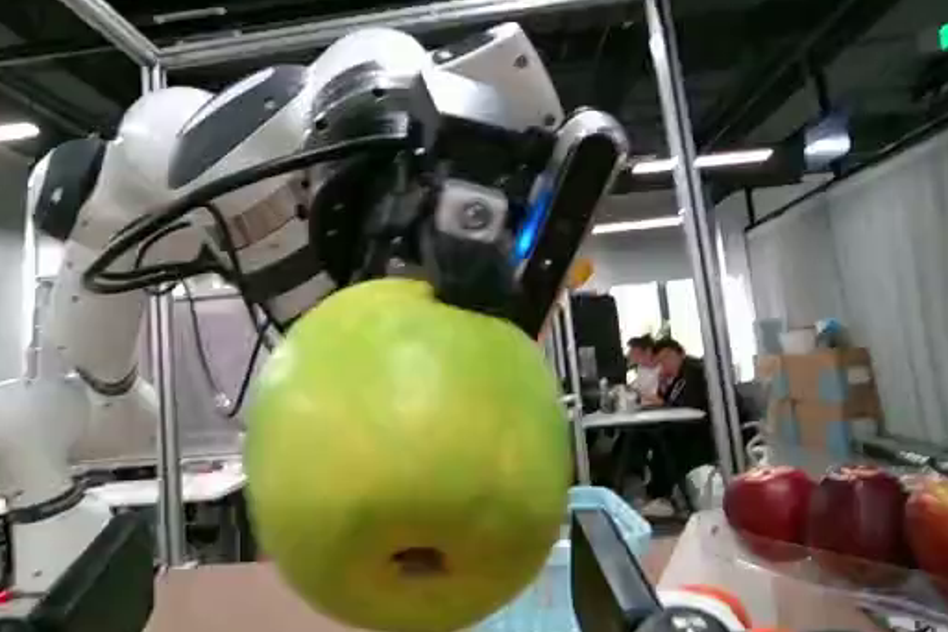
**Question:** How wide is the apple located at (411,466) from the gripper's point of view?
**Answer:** 76 millimetres

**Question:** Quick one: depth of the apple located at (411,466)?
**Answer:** 144 millimetres

